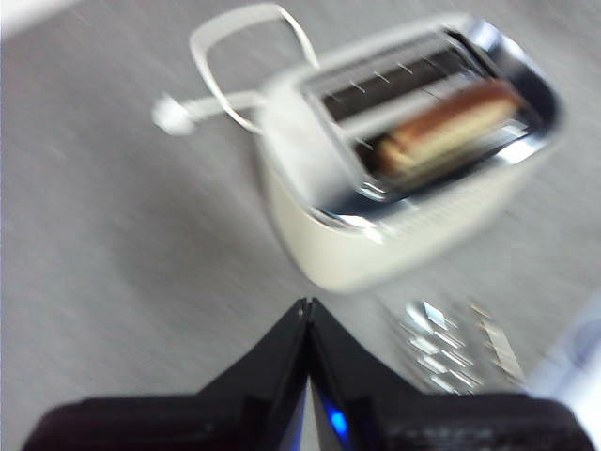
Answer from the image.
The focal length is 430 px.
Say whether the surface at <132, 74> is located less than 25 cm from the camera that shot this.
no
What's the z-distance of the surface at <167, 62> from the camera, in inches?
I'd estimate 23.9 in.
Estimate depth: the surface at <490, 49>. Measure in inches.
Close to 15.2 in.
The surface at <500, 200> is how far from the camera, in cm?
41.7 cm.
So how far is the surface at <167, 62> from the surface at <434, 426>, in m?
Straight line: 0.647 m.
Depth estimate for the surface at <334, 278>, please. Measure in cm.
41.2 cm from the camera.
